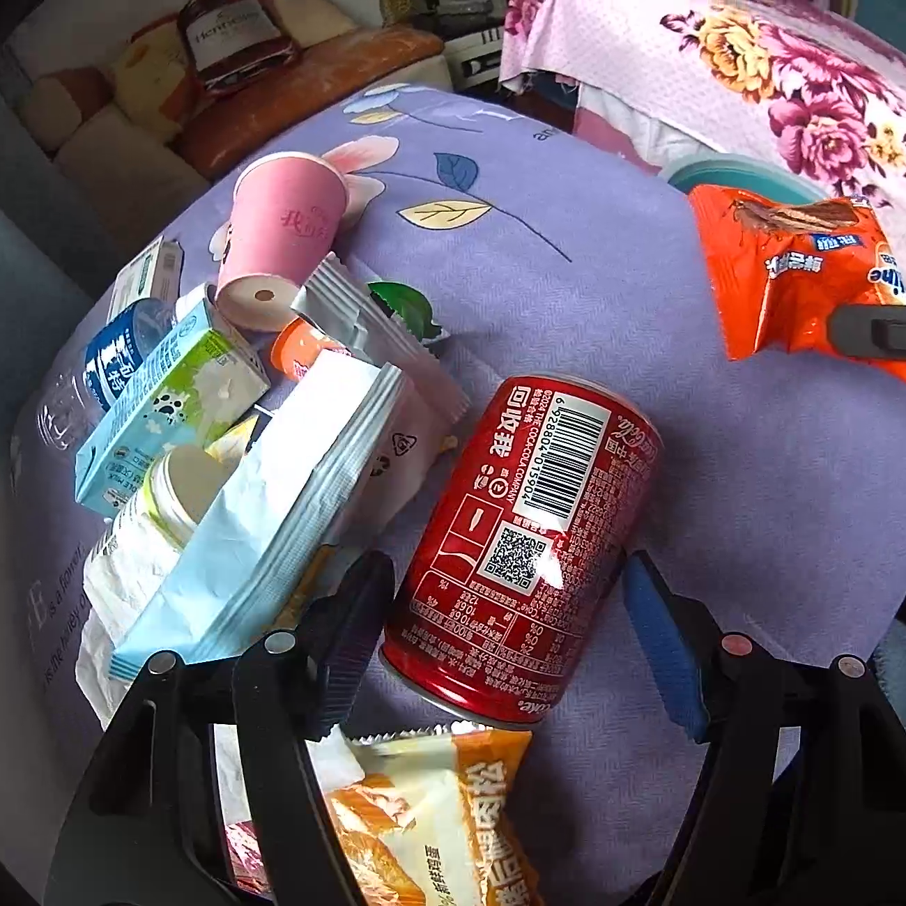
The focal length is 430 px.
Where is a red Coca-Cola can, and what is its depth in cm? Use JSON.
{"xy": [523, 539], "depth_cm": 9.7}
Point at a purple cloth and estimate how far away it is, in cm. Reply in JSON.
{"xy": [802, 486], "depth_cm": 14.5}
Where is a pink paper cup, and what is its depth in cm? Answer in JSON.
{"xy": [291, 196], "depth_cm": 16.7}
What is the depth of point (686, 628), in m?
0.08
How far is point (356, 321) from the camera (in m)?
0.10
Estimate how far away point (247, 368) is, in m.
0.17
